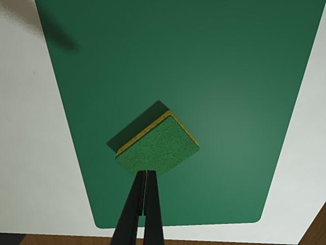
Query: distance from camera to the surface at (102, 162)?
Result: Looks like 26.6 centimeters.
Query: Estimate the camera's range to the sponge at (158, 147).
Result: 22.8 centimeters from the camera.
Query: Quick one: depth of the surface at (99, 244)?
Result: Somewhere near 160.7 centimeters.
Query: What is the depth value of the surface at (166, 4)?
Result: It's 18.5 centimeters away.
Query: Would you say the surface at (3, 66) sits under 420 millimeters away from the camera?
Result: yep
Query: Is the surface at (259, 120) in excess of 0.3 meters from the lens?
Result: nope
